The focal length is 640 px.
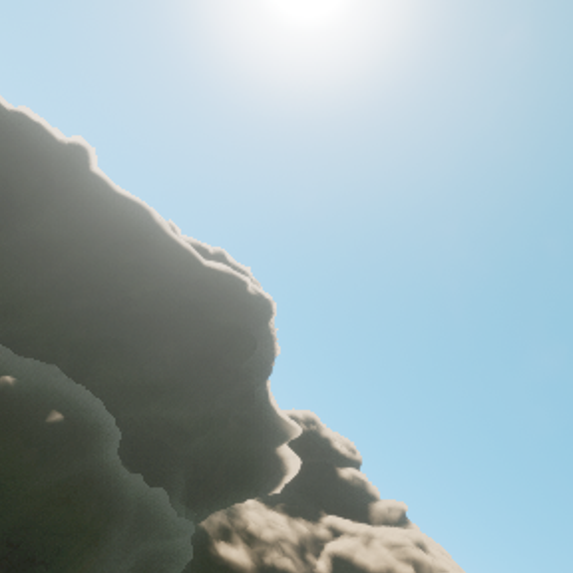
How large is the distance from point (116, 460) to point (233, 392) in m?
26.9

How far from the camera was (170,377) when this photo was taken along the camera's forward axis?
53368 millimetres

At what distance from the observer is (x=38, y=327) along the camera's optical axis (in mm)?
47312

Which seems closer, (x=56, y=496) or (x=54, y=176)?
(x=56, y=496)

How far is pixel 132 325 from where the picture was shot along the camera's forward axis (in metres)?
49.0

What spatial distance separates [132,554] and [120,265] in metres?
21.9

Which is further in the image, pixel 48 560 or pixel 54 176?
pixel 54 176

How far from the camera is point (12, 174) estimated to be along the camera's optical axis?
5123 cm

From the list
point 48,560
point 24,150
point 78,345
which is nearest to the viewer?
point 48,560

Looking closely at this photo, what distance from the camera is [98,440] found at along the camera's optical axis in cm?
3259

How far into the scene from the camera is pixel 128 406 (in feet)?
166

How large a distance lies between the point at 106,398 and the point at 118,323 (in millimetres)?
6006

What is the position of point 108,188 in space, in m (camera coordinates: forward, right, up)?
(53.27, -14.20, 7.74)

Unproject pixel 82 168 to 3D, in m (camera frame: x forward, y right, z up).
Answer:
(53.20, -16.18, 9.29)

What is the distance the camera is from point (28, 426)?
96.6 feet

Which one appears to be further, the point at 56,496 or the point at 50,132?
the point at 50,132

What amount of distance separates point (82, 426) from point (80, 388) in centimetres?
380

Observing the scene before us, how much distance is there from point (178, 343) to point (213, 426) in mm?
11815

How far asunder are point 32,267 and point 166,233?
10.3 metres

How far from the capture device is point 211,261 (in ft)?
184

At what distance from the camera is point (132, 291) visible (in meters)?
50.3

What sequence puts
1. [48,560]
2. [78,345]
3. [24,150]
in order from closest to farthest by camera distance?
[48,560] < [78,345] < [24,150]

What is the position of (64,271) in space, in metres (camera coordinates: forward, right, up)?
(49.71, -16.59, 0.93)
